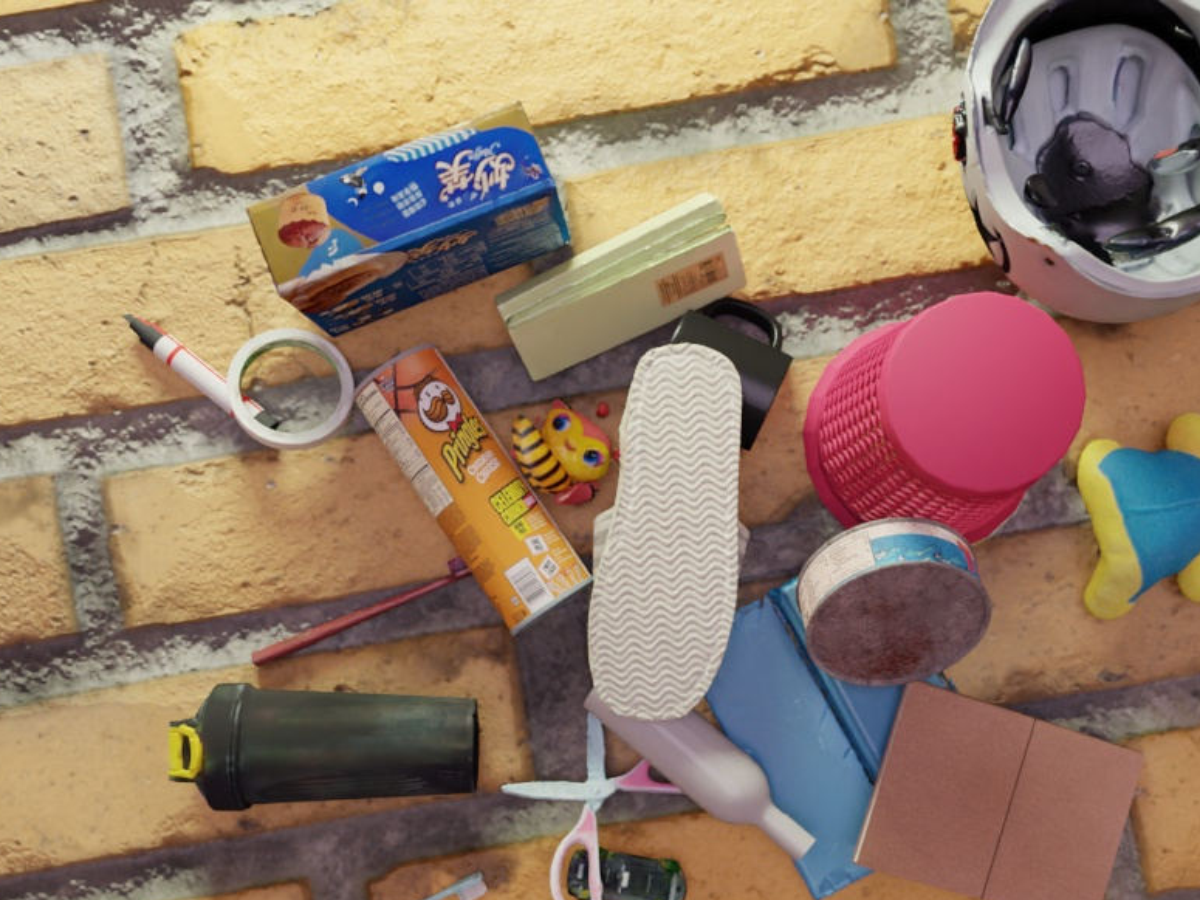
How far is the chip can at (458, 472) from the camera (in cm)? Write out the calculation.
Opposite edges: (384, 364), (551, 608)
True size across the line of sight ≈ 22.3 cm
Size in the image = √((551 − 384)² + (608 − 364)²) = 296 px
Focal length ≈ 1420 px
Depth = focal length × true size / size in the image = 1420 × 22.3 / 296 = 107.0 cm
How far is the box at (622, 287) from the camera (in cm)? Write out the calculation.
Opposite edges: (514, 345), (736, 236)
True size across the line of sight ≈ 18.8 cm
Size in the image = √((736 − 514)² + (345 − 236)²) = 247 px
Depth = focal length × true size / size in the image = 1420 × 18.8 / 247 = 108.1 cm
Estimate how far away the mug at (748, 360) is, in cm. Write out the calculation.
Opposite edges: (685, 313), (762, 426)
True size across the line of sight ≈ 10.4 cm
Size in the image = √((762 − 685)² + (426 − 313)²) = 137 px
Depth = focal length × true size / size in the image = 1420 × 10.4 / 137 = 107.8 cm
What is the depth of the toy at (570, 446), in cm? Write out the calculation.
Opposite edges: (514, 419), (602, 480)
True size across the line of sight ≈ 8.0 cm
Size in the image = √((602 − 514)² + (480 − 419)²) = 107 px
Depth = focal length × true size / size in the image = 1420 × 8.0 / 107 = 106.2 cm
